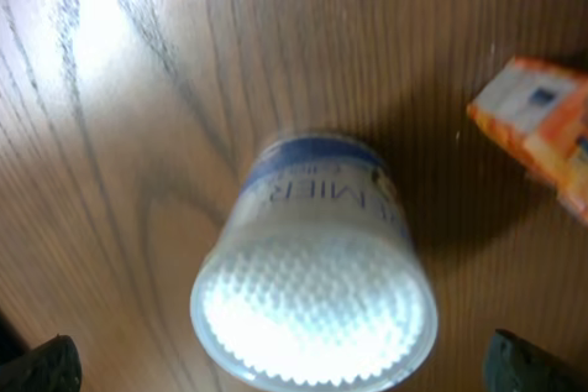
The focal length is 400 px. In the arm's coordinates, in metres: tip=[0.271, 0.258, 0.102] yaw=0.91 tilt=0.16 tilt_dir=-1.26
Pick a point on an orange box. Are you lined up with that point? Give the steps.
Orange box: at (583, 140)
Spot straight below the gripper: (284, 276)
Error right in the image ≈ 0.085 m
Error up in the image ≈ 0.039 m
Image right, in the arm's axes = (cos(yaw), sin(yaw)) = (cos(0.91), sin(0.91)) = (0.614, 0.790)
Image up, in the arm's axes = (-sin(yaw), cos(yaw)) = (-0.790, 0.614)
Move = error right × image right + error up × image up = 0.085 × (0.614, 0.790) + 0.039 × (-0.790, 0.614) = (0.021, 0.091) m
Goal = tip + move = (0.271, 0.258) + (0.021, 0.091) = (0.292, 0.349) m
Distance to move = √(0.021² + 0.091²) = 0.093 m
Lined up (within 0.02 m)? 0.093 ≥ 0.02, so no
